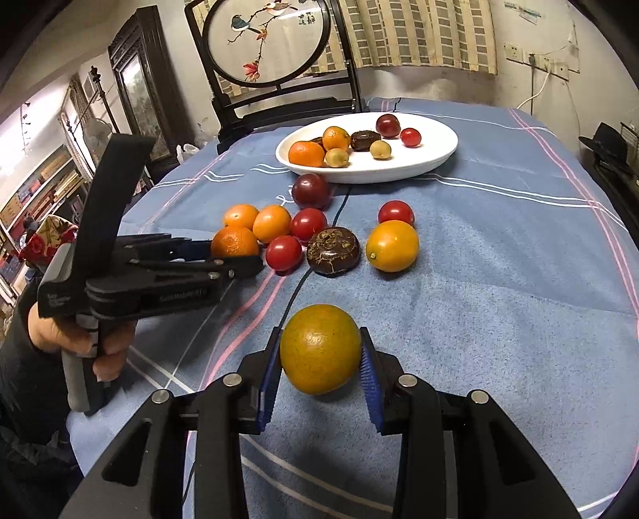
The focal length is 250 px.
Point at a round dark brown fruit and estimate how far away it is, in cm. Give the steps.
Position in the image: (334, 249)
Edge pixels: (308, 260), (358, 241)
Span in pixels = √((358 - 308)² + (260 - 241)²) = 53 px
Physical span ≈ 4.1 cm
Distance from the camera = focal length · physical span / span in pixels = 250 · 4.1 / 53 = 19.3 cm
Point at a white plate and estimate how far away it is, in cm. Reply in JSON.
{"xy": [435, 141], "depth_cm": 29.0}
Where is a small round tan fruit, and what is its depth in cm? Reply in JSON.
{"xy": [380, 148], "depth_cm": 27.6}
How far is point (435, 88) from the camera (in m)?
0.768
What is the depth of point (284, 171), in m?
0.335
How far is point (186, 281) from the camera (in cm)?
12.2
